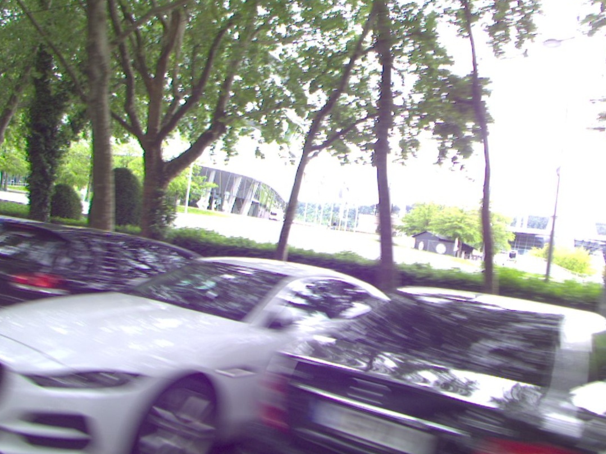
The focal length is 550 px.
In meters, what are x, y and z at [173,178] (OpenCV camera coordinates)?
(-4.87, -1.78, 21.84)

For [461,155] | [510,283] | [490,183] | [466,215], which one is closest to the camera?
[490,183]

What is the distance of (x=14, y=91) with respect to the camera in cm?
2993

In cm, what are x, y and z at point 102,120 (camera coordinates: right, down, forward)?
(-415, -212, 1212)

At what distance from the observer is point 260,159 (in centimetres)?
2194

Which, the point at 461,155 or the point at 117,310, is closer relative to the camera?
the point at 117,310

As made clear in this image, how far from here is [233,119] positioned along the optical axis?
2372 centimetres

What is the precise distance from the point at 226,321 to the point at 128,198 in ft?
76.3

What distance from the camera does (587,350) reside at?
294cm

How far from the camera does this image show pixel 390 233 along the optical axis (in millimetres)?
8468

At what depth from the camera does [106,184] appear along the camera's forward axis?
12.3 m

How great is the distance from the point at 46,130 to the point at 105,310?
2490cm

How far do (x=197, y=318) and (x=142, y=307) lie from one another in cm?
42

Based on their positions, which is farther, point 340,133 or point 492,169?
point 340,133

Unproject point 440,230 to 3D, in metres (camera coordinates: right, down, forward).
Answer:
(18.30, 0.39, 72.12)

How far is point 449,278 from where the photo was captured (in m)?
15.6

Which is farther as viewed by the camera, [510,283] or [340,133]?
[340,133]

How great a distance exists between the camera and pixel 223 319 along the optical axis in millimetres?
4025

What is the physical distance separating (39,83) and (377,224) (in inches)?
895

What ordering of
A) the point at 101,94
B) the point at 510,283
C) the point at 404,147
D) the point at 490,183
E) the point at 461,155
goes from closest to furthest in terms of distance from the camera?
the point at 101,94 < the point at 490,183 < the point at 510,283 < the point at 461,155 < the point at 404,147

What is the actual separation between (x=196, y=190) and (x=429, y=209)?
32180mm

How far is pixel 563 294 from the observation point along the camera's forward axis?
1449 cm

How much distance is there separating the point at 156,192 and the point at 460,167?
11.2 metres
